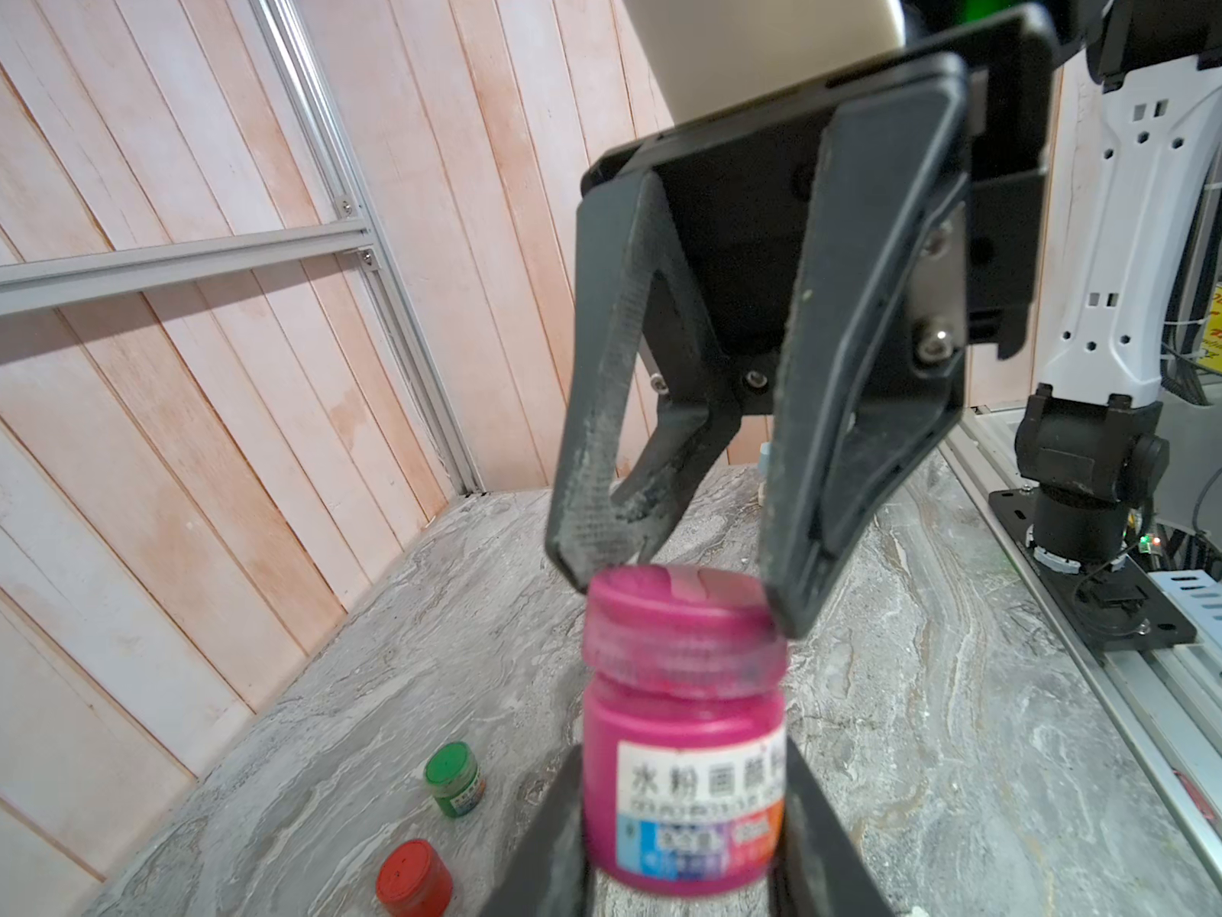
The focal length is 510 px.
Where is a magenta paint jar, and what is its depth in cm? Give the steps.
Position in the image: (650, 810)
Edges: (583, 730), (783, 730)
Size in pixels = 783 − 583 = 200 px
Physical size ≈ 2.9 cm
Depth = focal length × physical size / size in pixels = 510 × 2.9 / 200 = 7.4 cm
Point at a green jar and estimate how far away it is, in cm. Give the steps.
Position in the image: (451, 772)
Edges: (439, 750), (471, 809)
Size in pixels = √((471 − 439)² + (809 − 750)²) = 67 px
Physical size ≈ 4.5 cm
Depth = focal length × physical size / size in pixels = 510 × 4.5 / 67 = 34.3 cm
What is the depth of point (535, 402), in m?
0.765
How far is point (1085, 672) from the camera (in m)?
0.360
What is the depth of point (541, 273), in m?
0.683
